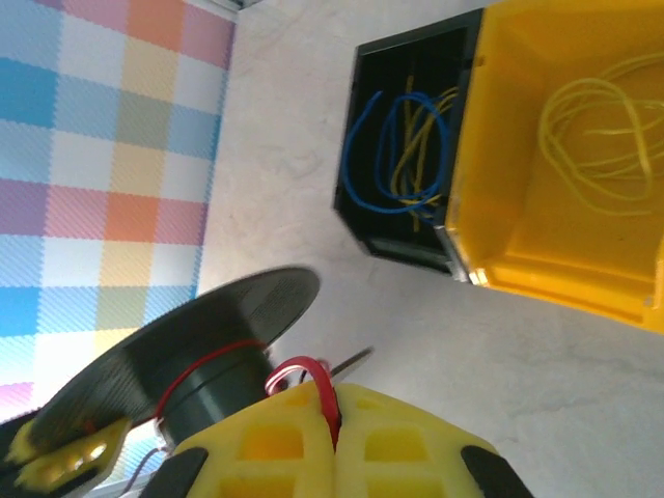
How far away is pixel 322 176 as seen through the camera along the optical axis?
0.50m

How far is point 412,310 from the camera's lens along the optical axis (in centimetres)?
38.6

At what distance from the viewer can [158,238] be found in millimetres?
785

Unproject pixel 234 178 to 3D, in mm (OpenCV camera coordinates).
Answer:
(-156, -121, 689)

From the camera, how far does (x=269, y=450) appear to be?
0.07m

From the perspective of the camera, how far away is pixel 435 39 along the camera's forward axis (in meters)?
0.29

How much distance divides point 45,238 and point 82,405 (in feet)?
1.88

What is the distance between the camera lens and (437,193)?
334 mm

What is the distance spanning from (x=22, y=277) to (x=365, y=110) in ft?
2.13

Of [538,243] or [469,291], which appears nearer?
[538,243]

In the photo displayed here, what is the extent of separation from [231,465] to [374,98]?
31.7 cm

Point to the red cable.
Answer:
(325, 390)

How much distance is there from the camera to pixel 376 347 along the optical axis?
1.378ft

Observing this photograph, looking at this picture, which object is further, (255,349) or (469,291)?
(469,291)

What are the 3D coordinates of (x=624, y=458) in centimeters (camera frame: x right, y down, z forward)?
(18.6, 13.0, 25.3)

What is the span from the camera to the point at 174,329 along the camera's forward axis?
0.21 meters

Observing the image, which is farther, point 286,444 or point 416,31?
point 416,31

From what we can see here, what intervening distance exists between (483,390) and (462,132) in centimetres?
20.4
